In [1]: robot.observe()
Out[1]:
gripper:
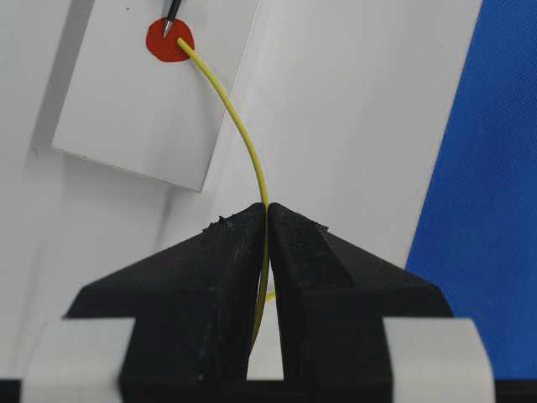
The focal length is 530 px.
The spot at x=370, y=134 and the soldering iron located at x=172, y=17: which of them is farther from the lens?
the spot at x=370, y=134

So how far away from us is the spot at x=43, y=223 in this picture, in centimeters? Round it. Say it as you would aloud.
twenty centimetres

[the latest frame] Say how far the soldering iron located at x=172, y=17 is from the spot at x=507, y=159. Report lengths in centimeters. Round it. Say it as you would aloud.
fifteen centimetres

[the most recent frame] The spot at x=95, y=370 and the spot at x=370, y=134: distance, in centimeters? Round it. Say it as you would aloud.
eighteen centimetres

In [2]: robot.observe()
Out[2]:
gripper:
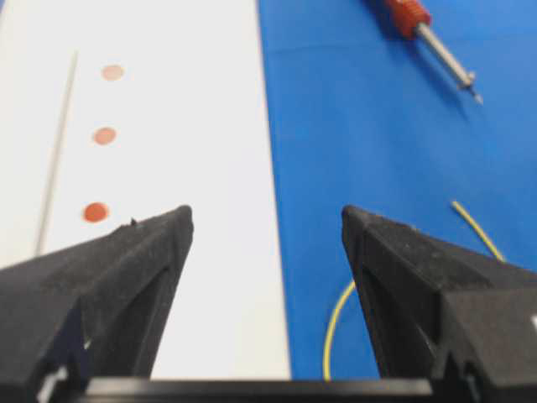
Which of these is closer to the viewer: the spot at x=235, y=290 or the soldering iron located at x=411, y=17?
the spot at x=235, y=290

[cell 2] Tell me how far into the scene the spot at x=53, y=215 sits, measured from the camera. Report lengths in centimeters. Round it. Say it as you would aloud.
thirty-three centimetres

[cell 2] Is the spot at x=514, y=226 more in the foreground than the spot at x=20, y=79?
yes

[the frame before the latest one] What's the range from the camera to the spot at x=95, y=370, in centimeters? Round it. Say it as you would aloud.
six centimetres

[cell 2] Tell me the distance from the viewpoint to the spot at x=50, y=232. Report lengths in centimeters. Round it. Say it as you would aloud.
thirty-two centimetres

